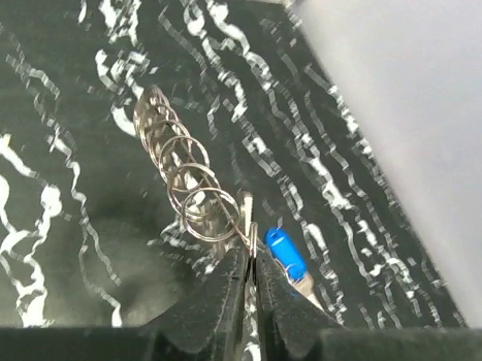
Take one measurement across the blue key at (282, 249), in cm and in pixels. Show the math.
Actual span: about 4.8 cm
Opposite edges: (270, 230), (301, 278)
Span in pixels = sqrt((301 - 270)^2 + (278 - 230)^2) = 57 px
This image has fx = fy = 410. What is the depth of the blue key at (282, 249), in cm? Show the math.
Distance from the camera = focal length * actual span / span in pixels = 410 * 4.8 / 57 = 34.5 cm
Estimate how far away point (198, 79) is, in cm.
37.8
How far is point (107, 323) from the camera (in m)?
0.254
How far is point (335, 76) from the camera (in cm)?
51.9
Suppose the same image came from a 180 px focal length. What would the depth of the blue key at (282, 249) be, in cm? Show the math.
Distance from the camera = focal length * actual span / span in pixels = 180 * 4.8 / 57 = 15.2 cm
